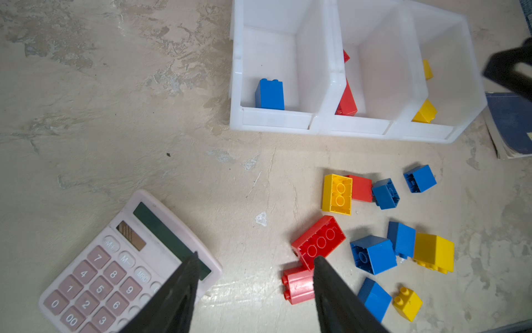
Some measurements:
**If you tore the picture into two strips with a vertical tear separating the red lego at (x=322, y=238) from the blue brick at (x=420, y=178), which strip would the red lego at (x=322, y=238) be on, the left or right strip?**
Left.

**If this photo were rotated 180 degrees, would the blue brick at (x=420, y=178) end up left of centre?**
Yes.

**Placing cropped thumbnails of the yellow brick at (x=337, y=184) and the pink calculator side by side in their original left-to-right order, which would be at the right end, the pink calculator or the yellow brick at (x=337, y=184)?**
The yellow brick.

**Which of the pink calculator or the blue brick at (x=420, y=178) sits with a smaller gap to the image's lower border?**
The pink calculator.

**Sweeping the gripper from the image's right edge toward its left edge, which object does it meet first, the pink calculator or the blue lego at (x=374, y=254)?**
The blue lego.

**With pixel x increasing to the right, is the blue lego at (x=374, y=254)'s x-coordinate minus the image centre's x positive or negative?**
Positive.

